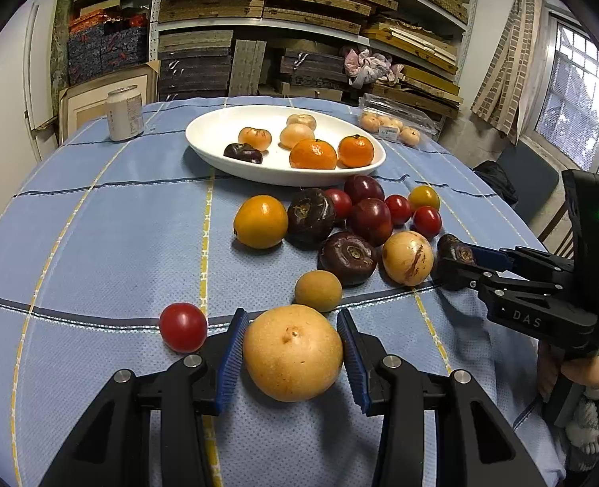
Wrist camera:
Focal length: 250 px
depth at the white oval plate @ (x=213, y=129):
12 in
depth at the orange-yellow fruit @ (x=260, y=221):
6 in
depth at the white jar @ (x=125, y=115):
11 in
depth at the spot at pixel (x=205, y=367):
3 in
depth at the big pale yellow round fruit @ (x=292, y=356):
3 in
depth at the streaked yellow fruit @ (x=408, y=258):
7 in
